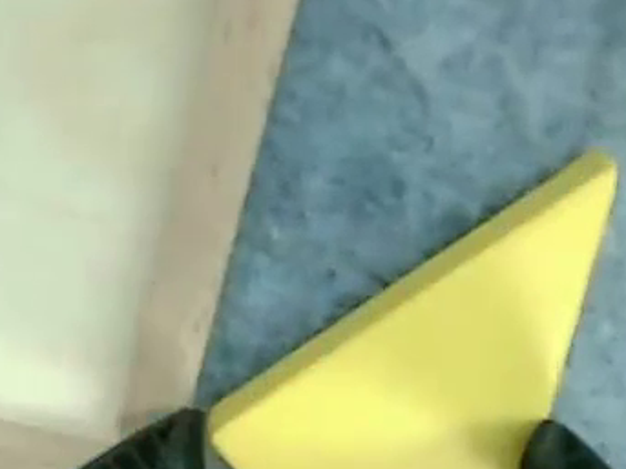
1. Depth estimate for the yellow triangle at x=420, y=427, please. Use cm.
The camera is 11.9 centimeters from the yellow triangle at x=420, y=427.
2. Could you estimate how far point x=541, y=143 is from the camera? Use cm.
Depth: 11.4 centimeters.
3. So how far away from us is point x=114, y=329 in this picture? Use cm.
Maybe 11.8 centimeters.
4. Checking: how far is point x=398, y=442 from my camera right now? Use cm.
I'd estimate 12.0 centimeters.
